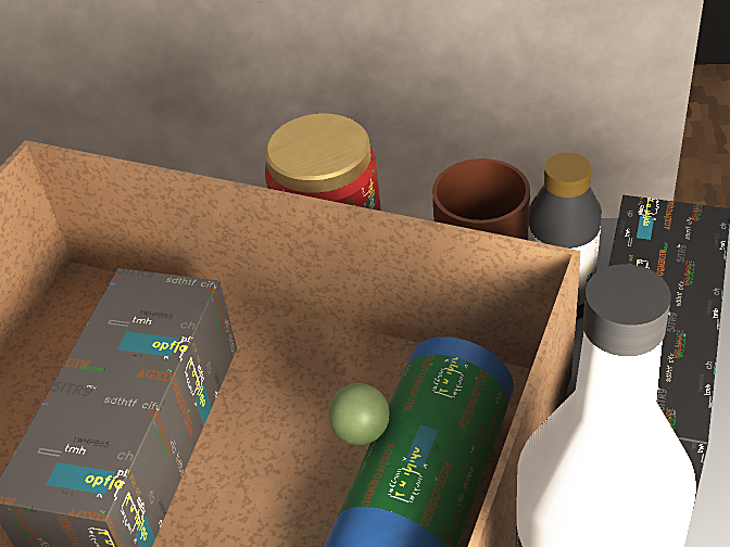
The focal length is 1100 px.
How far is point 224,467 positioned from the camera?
715 mm

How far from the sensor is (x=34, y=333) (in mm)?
814

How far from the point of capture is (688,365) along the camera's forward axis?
658 mm

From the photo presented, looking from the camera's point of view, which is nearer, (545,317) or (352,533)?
(352,533)

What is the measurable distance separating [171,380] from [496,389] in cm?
20.0

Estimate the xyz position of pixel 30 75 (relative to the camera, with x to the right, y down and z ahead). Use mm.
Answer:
(-370, -220, 1229)

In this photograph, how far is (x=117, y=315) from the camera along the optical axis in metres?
0.720

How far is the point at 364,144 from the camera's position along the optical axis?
0.753m

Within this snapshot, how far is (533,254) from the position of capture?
0.672m

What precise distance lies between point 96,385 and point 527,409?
268 mm

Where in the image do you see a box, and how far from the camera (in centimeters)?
(120, 417), 66.1 centimeters

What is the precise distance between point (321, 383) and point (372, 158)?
16.0 cm

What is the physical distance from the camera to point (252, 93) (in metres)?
1.219

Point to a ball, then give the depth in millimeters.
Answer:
(359, 414), 629 millimeters

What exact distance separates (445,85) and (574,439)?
798 millimetres

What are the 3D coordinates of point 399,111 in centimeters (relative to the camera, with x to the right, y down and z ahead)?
(3.8, -18.0, 121.7)

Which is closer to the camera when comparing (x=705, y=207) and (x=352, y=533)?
(x=352, y=533)

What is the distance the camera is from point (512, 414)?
2.377 feet
